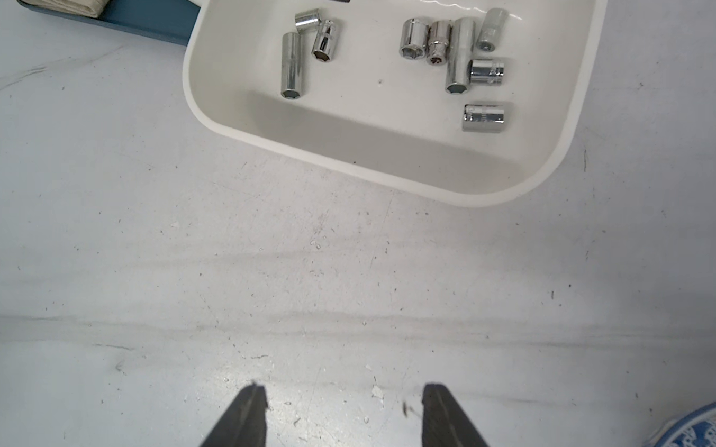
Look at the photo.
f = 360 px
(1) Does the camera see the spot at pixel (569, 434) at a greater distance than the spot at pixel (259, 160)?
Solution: no
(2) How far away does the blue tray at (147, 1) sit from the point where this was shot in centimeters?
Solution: 33.7 cm.
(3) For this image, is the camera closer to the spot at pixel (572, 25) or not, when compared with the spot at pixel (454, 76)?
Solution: yes
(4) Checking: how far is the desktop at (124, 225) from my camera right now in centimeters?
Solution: Depth: 30.8 cm.
